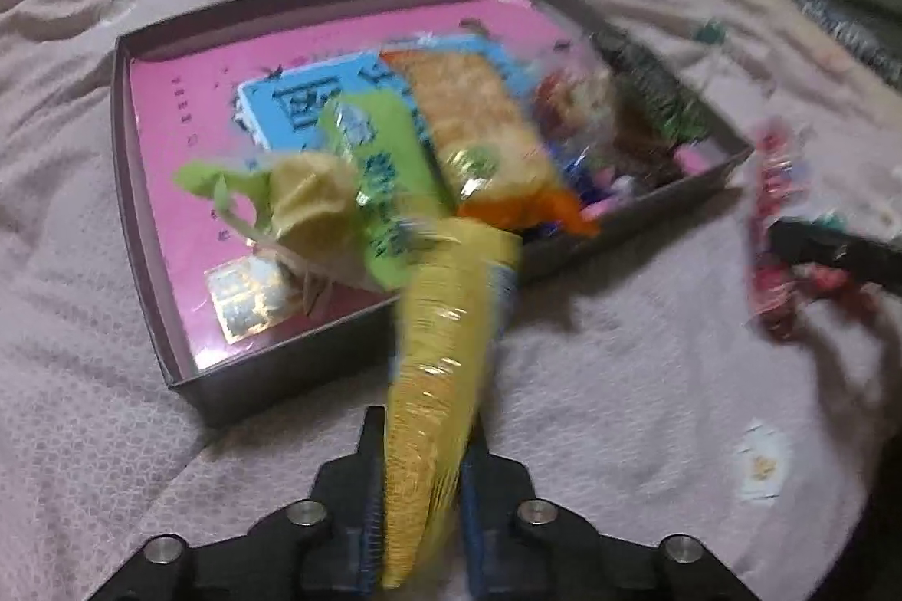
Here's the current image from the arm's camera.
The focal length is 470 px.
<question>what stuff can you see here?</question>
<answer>wrapped snacks, a shallow box, a pale cloth, gripper jaws</answer>
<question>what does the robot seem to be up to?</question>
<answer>moving wrapped snacks in or out of a box</answer>
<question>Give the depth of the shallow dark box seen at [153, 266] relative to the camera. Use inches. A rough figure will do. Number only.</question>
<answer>6</answer>
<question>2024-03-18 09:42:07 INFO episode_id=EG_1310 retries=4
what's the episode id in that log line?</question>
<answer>the episode id is EG_1310.</answer>
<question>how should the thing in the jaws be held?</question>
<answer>gently, so the wrapper and contents don't get crushed</answer>
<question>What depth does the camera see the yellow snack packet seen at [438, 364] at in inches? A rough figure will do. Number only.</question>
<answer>4</answer>
